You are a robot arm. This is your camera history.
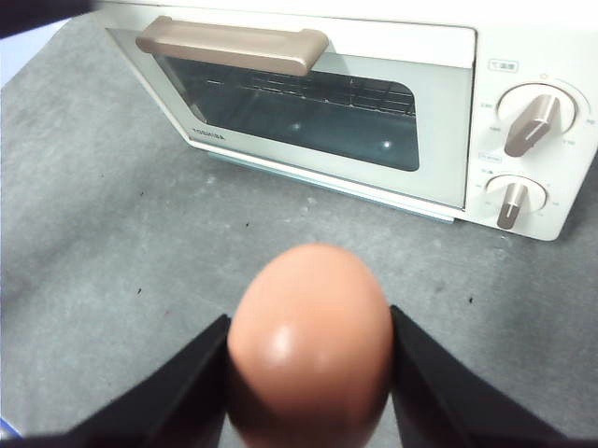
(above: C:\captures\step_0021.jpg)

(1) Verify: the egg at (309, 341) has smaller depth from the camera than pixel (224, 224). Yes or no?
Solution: Yes
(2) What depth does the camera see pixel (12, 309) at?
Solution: 43.9 cm
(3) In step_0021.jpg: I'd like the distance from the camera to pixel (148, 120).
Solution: 54.3 cm
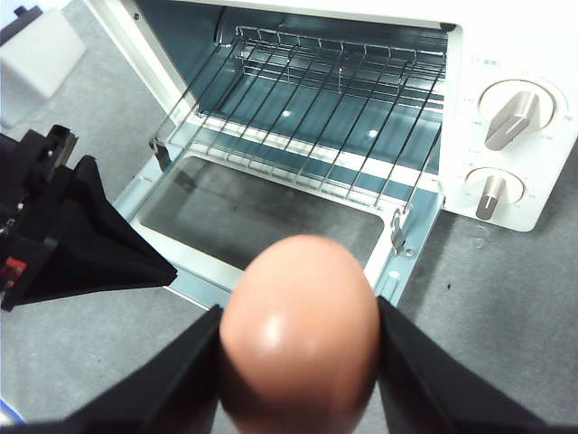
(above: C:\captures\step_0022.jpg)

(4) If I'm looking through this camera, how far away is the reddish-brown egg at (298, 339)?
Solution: 9.2 cm
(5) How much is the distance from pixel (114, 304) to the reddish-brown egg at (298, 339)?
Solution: 35.5 cm
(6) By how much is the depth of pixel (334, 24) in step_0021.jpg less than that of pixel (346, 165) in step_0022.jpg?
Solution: 13.3 cm
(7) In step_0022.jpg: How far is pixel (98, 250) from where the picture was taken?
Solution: 22.9 cm
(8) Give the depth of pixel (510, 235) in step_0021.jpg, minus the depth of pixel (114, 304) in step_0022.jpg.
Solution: -5.3 cm
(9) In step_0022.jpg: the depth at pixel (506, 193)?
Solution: 27.5 cm
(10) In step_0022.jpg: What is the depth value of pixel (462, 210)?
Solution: 32.1 cm
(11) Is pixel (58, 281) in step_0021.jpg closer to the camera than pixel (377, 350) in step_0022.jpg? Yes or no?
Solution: No
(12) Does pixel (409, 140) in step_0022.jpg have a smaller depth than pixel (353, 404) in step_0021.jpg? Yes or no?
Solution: No
